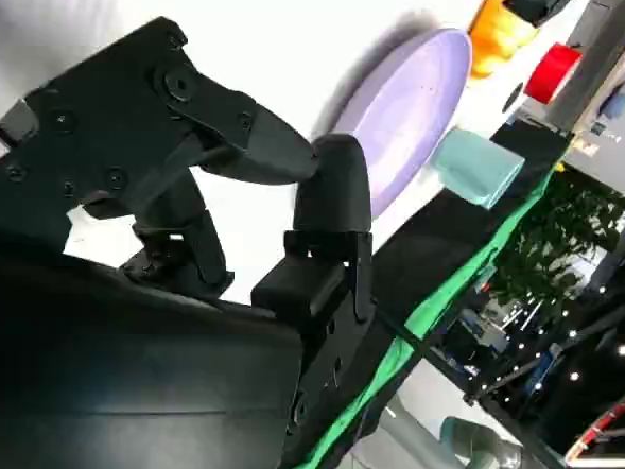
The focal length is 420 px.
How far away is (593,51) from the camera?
1713mm

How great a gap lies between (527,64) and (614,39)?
4.737ft

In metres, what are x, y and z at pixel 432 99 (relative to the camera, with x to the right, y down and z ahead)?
(0.113, -0.128, 0.392)

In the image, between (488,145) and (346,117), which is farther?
(488,145)

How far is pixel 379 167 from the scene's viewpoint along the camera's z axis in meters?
0.405

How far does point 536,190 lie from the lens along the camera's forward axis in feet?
3.400

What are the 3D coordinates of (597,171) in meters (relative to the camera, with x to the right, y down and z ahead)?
(1.582, -0.350, 2.290)

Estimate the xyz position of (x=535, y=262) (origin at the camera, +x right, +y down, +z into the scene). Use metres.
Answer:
(2.133, 0.271, 3.965)

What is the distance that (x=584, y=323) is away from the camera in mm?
4450

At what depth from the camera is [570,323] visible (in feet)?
14.847

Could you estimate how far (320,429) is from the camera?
891 millimetres

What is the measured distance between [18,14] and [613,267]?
5.259 m

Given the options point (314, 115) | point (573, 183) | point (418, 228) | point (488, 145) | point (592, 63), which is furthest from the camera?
point (573, 183)

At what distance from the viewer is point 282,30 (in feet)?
0.687

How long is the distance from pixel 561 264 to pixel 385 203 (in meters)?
4.274

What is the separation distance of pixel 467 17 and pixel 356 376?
741 millimetres

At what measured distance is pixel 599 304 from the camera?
14.327 feet

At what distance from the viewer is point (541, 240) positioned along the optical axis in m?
3.887

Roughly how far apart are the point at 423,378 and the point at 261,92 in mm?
1803

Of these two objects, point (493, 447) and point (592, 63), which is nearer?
point (493, 447)

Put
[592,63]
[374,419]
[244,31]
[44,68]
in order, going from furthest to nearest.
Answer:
[592,63]
[374,419]
[244,31]
[44,68]

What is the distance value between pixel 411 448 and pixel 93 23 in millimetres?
1906

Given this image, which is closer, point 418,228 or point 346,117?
point 346,117
